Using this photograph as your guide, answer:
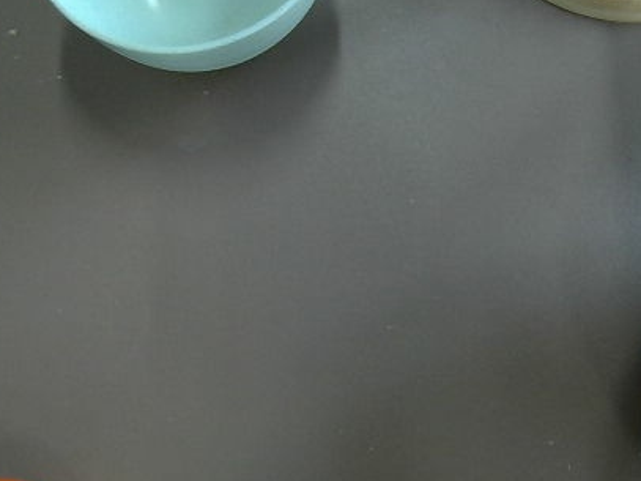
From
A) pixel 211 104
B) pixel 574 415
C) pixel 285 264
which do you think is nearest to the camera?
pixel 574 415

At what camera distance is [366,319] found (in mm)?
322

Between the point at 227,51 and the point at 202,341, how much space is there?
0.126 meters

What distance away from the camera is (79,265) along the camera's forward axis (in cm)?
33.9

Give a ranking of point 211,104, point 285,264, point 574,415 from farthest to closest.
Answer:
point 211,104 → point 285,264 → point 574,415

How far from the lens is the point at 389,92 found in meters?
0.347

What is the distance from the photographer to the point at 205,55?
310 millimetres

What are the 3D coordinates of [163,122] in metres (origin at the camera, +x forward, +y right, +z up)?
(0.353, -0.075, 0.056)

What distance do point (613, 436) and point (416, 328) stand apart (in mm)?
94

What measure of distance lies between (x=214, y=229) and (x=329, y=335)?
0.073m

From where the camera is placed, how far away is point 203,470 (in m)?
0.312

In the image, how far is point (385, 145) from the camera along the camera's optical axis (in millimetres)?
341

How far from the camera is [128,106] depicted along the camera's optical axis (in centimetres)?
35.7

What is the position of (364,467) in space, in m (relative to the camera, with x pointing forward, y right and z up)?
(0.306, 0.019, -0.097)

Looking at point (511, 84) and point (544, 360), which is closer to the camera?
point (544, 360)

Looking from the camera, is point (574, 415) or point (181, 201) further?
point (181, 201)

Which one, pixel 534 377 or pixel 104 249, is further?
pixel 104 249

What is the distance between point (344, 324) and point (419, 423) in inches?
2.13

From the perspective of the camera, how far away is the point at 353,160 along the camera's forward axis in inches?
13.42

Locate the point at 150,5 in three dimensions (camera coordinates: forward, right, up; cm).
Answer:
(35.6, -8.1, 11.2)

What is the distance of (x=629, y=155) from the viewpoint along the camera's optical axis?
0.330m

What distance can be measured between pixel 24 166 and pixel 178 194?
0.078m

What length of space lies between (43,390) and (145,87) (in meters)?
0.151
